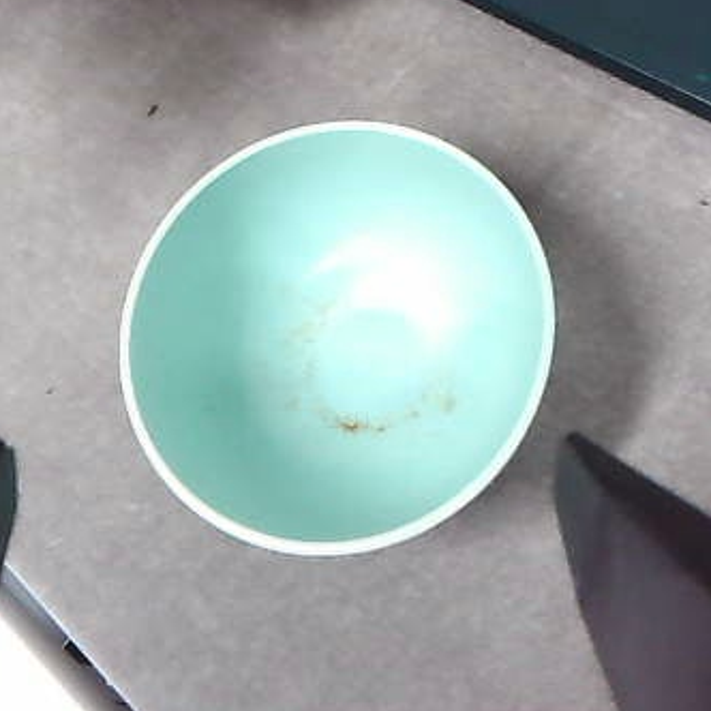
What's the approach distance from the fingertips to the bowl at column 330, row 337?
179 mm
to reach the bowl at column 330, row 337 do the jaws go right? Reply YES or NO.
YES
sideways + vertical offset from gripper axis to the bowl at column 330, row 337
15 mm right, then 73 mm down
